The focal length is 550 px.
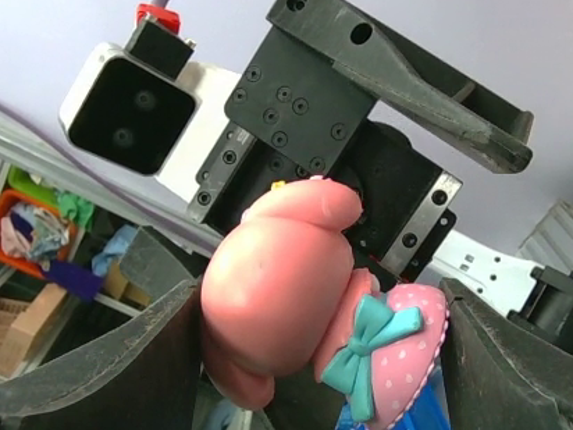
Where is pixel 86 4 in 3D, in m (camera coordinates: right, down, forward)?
(-0.234, -0.248, 0.673)

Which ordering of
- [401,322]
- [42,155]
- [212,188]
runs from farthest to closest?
[42,155] → [212,188] → [401,322]

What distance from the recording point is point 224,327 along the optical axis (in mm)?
125

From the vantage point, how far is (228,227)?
0.230m

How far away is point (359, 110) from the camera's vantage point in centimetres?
20.2

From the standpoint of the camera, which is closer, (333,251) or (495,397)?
(495,397)

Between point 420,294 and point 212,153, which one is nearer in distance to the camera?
point 420,294

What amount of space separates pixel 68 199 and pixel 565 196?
1.884 m

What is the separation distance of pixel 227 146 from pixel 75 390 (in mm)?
153

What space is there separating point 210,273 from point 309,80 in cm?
10.2

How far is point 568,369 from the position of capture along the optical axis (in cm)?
8.1

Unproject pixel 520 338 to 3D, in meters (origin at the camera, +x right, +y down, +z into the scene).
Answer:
(0.043, 0.023, 0.096)

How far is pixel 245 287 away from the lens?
0.123 meters

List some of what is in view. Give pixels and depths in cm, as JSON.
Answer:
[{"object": "toy", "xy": [294, 297], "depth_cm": 12.1}]

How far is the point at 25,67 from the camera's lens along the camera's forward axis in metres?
0.711

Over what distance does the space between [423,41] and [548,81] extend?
178 millimetres

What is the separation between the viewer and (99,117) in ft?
0.739

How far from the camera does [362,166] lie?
21.8cm
